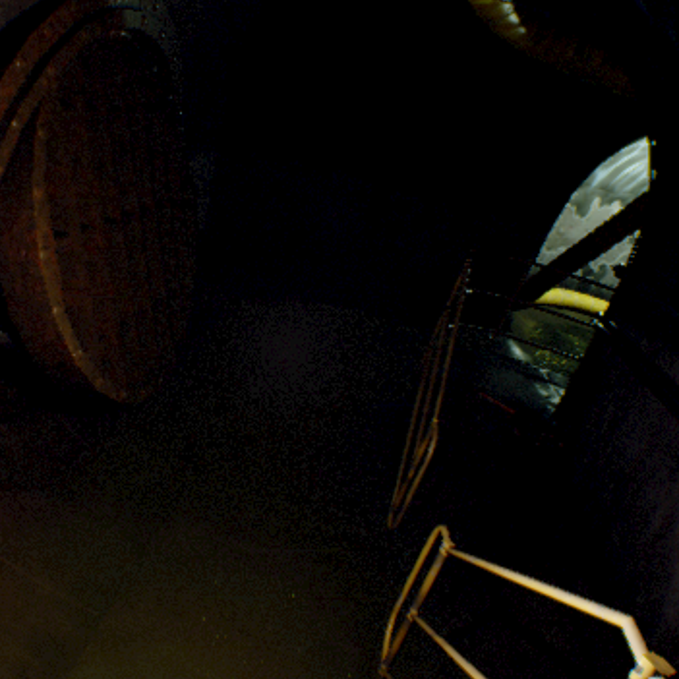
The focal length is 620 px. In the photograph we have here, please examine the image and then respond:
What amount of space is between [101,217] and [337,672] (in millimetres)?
3259

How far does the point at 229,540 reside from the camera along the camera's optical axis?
482cm

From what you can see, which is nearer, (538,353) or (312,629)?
(312,629)

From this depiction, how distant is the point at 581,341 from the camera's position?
14572 millimetres

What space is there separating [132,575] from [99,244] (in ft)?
7.32

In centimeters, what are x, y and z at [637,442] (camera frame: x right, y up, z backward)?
(219, -74, -521)

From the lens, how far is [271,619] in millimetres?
4330

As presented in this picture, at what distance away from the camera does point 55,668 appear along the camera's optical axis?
3.24 meters

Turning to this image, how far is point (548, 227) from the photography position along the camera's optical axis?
10988mm

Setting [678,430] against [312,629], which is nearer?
[312,629]

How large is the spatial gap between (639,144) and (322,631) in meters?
12.1

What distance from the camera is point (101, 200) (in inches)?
143

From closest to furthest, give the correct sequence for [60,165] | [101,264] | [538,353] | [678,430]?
[60,165] < [101,264] < [678,430] < [538,353]

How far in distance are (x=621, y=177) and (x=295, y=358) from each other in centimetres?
969

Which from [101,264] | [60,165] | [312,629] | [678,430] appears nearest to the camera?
[60,165]

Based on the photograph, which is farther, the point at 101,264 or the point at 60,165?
the point at 101,264

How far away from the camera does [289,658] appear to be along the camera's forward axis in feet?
13.5

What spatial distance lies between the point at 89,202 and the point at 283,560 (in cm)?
304

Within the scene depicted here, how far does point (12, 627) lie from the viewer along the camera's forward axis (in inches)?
130

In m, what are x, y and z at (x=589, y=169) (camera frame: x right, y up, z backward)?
(3.88, 2.79, -10.50)

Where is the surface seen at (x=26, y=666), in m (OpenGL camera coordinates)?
(-1.66, -1.70, -3.17)

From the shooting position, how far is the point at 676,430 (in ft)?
15.7

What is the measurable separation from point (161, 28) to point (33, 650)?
12.8 ft
